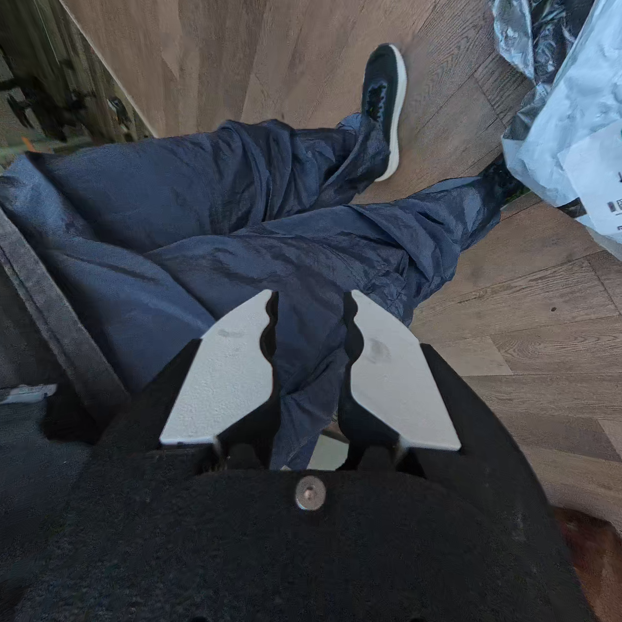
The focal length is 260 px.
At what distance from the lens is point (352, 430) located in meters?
0.073

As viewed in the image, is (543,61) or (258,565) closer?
(258,565)

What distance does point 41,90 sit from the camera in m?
2.443

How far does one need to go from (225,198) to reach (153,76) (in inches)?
78.96

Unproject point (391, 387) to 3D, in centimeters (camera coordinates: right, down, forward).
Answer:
(2.4, 2.2, 7.6)

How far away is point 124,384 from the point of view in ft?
0.542

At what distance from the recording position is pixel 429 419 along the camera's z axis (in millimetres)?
68

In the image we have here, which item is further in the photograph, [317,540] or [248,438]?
[248,438]

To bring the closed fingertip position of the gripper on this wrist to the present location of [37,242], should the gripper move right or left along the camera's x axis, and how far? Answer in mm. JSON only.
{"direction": "left", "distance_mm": 195}

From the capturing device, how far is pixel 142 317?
0.186 meters

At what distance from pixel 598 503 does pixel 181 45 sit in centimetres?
256.1

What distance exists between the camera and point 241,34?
3.229 ft

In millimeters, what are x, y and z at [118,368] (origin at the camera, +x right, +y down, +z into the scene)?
(-124, 37, 168)

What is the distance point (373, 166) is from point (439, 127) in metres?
0.286

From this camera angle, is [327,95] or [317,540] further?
[327,95]

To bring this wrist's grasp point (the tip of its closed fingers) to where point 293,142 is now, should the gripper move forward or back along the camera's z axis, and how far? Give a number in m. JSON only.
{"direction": "forward", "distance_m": 0.243}

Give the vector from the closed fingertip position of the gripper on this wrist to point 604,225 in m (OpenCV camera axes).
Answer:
(0.462, -0.125, 0.266)

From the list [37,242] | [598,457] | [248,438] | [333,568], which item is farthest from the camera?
[598,457]

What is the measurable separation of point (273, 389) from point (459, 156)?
2.816ft

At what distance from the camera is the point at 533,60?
18.94 inches

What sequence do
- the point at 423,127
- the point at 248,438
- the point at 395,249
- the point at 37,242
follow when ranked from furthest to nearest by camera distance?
the point at 423,127
the point at 395,249
the point at 37,242
the point at 248,438

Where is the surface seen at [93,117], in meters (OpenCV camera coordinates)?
(-2.344, -2.085, 2.816)

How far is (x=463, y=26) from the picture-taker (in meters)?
0.568

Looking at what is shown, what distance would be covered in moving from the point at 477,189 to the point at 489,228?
11.7cm

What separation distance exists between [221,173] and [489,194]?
1.809 feet

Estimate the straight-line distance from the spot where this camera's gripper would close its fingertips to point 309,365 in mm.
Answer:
93

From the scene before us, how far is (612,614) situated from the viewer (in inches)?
31.67
